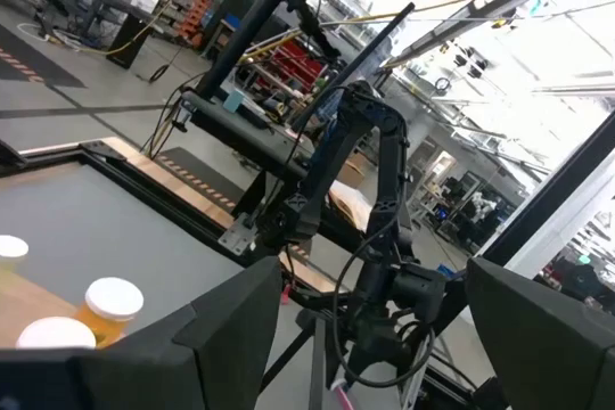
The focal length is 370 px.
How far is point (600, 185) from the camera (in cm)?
350.8
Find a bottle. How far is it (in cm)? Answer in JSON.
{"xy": [112, 306], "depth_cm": 30.4}
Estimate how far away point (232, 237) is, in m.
0.720
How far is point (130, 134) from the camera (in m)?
2.753
